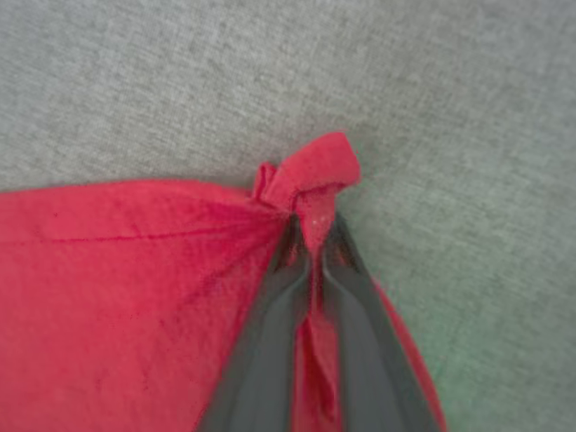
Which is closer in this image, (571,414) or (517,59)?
(517,59)

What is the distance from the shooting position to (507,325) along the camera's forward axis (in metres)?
0.08

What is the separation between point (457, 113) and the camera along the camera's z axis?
0.248 feet

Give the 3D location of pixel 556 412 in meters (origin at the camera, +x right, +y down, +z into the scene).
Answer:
(0.072, 0.053, 0.088)

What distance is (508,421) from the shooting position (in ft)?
0.29

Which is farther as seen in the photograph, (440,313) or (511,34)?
(440,313)

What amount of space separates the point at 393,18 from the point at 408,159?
0.03 metres

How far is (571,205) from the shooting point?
74 mm

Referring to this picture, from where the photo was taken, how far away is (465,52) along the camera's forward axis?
7.1cm

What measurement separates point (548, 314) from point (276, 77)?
3.52 inches

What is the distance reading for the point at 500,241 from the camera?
7.8 centimetres

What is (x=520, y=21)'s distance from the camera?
66 mm

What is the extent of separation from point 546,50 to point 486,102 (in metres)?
0.01

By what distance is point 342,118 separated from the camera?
85 millimetres

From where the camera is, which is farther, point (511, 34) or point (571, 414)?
point (571, 414)

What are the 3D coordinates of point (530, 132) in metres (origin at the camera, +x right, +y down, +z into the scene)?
(0.053, -0.018, 0.071)

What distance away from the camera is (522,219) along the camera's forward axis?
7.6cm

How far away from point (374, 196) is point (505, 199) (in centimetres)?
3.0

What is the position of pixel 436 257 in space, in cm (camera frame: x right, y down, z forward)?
(3.7, 1.0, 8.5)

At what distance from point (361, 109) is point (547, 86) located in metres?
0.04
